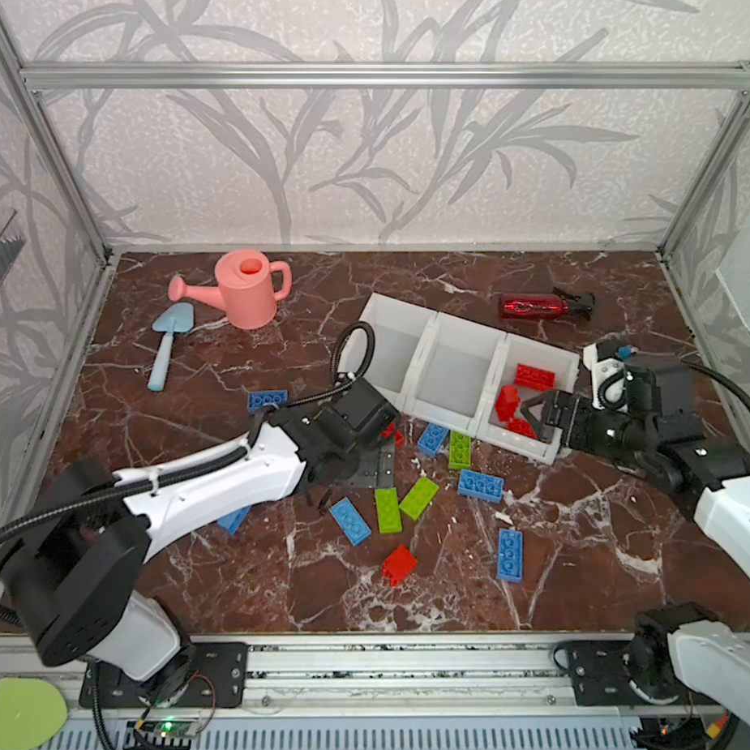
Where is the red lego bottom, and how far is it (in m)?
(400, 561), 0.814 m
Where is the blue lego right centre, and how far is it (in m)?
(470, 483), 0.898 m
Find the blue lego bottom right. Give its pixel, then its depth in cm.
(511, 545), 83.6 cm
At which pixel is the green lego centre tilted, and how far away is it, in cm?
(417, 497), 89.3 cm
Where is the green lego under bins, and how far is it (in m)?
(460, 442), 0.939 m
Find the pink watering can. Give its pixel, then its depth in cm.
(250, 287), 102.6 cm
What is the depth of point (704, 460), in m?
0.573
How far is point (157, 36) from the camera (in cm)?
93.1
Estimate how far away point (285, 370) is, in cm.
104.8
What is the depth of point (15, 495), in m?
0.953
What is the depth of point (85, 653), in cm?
46.1
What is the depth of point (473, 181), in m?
1.163
